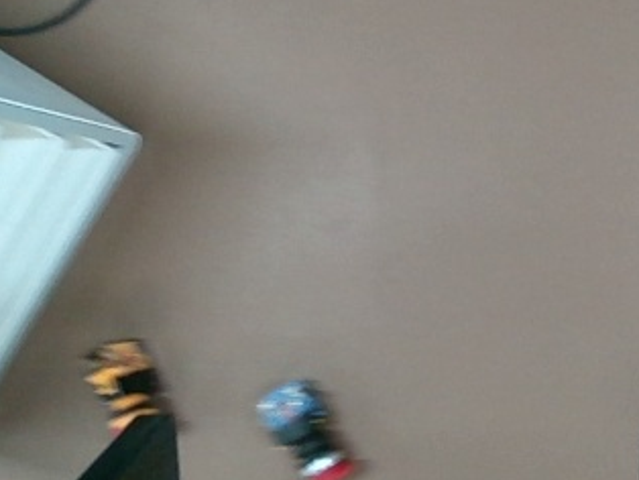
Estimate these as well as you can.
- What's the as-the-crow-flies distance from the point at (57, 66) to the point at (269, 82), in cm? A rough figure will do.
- 18 cm
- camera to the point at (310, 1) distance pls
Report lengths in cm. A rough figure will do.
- Maybe 62 cm.
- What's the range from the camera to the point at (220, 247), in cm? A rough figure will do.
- 64 cm or so.
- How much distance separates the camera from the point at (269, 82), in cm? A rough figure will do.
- It's 63 cm away.
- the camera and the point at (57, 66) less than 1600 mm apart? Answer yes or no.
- yes
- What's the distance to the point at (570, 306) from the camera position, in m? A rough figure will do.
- I'd say 0.56 m.
